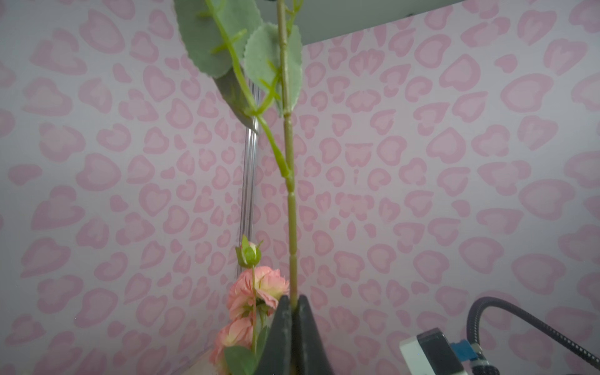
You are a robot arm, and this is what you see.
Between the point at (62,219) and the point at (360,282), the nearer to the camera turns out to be the point at (62,219).
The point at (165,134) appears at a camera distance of 53.5 centimeters.
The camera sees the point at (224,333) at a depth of 22.7 centimeters.
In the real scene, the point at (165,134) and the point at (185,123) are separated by 6.4 centimeters, point to point.
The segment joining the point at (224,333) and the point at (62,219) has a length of 40.6 centimeters.
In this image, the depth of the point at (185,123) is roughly 57.6 centimeters.
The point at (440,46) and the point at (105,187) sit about 80.5 centimeters from each other.
